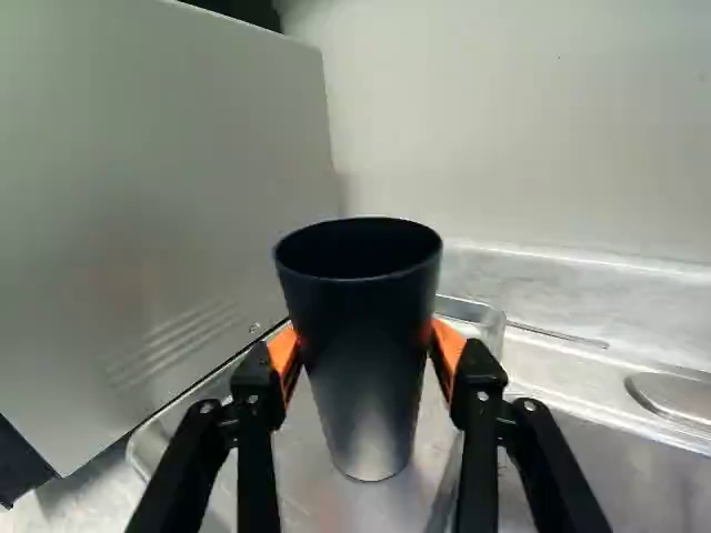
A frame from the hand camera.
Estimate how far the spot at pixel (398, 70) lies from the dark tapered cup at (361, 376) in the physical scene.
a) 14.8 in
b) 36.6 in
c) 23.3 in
a
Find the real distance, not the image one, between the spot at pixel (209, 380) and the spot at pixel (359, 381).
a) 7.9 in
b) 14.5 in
a
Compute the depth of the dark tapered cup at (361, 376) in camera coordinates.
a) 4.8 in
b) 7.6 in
a
